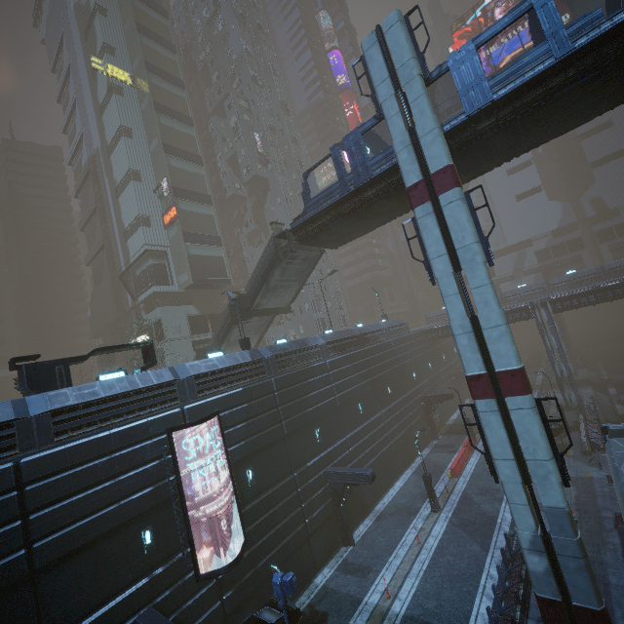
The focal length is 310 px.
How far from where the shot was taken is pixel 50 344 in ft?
236

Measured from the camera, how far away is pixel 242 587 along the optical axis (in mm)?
15117

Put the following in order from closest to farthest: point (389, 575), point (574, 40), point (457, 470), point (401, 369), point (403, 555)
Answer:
point (574, 40)
point (389, 575)
point (403, 555)
point (457, 470)
point (401, 369)

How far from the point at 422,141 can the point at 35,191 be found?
100622mm

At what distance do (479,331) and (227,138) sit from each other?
54.1 metres

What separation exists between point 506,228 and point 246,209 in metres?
56.2

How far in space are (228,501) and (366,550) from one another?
10096 mm

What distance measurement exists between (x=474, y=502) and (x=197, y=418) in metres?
19.7

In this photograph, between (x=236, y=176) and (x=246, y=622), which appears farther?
(x=236, y=176)

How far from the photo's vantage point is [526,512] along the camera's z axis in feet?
41.5

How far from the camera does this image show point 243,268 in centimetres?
5734

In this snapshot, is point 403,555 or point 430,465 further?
point 430,465

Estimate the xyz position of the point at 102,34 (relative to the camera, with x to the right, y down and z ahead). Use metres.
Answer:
(-27.06, -35.90, 40.38)

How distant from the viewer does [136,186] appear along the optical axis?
38062mm

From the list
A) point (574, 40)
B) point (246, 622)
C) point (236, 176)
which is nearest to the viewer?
point (574, 40)

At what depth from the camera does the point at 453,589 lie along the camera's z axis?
50.1ft

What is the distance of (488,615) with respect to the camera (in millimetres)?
12516

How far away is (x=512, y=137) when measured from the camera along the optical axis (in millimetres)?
14695

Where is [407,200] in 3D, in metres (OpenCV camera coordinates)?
(5.70, -6.70, 18.72)

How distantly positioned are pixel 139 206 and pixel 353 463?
121ft

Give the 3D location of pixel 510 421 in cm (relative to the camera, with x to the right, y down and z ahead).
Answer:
(808, 447, 1270)

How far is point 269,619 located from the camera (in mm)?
14242

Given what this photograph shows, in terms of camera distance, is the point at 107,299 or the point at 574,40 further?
the point at 107,299
